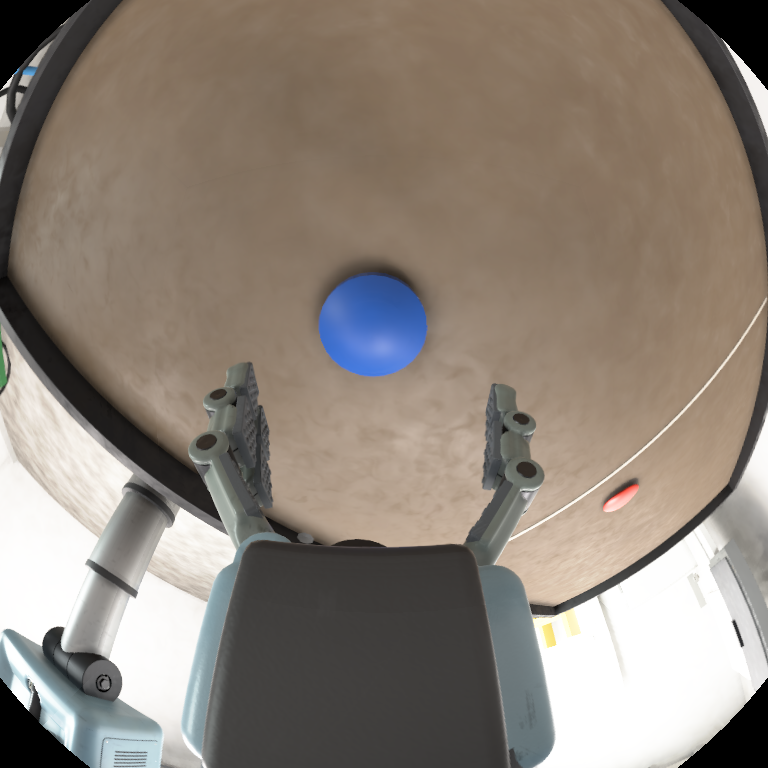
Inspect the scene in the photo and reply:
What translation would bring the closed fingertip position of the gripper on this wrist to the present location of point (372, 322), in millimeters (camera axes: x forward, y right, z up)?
(66, -3, 53)

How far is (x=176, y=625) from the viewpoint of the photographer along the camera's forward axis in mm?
2826

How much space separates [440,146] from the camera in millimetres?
170

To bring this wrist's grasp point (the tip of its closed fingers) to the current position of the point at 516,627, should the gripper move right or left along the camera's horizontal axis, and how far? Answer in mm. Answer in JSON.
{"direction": "right", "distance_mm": 29}

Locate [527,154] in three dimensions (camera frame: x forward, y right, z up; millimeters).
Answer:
(167, 119, 190)

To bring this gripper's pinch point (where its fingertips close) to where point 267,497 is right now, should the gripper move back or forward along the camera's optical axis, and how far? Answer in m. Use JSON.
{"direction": "back", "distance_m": 0.038}

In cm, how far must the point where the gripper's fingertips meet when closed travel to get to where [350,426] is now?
17.0

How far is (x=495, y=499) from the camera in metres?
0.081

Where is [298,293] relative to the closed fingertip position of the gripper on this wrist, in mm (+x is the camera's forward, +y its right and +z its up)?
(88, -68, 85)

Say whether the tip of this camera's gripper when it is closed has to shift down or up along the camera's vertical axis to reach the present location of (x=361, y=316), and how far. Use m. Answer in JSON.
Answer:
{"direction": "up", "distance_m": 0.057}

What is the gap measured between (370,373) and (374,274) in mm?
84

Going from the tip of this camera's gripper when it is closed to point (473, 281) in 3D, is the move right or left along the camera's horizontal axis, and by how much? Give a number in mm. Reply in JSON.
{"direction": "right", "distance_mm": 81}

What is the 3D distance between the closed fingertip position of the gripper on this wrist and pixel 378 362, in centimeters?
9.0

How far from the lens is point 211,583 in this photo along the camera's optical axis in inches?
110.24

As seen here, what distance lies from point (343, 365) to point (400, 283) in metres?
0.084

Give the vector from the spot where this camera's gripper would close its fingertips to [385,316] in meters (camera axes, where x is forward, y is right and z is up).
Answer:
(0.066, 0.006, 0.057)

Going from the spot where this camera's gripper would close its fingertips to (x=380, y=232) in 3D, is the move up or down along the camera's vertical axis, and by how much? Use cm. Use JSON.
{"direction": "up", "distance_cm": 12.7}

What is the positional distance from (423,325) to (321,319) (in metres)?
0.083

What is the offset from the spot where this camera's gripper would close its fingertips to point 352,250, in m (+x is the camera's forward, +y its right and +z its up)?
(0.070, -0.020, 0.115)

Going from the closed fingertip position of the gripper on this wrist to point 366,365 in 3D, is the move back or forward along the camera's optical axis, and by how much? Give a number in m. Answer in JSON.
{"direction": "forward", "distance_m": 0.089}
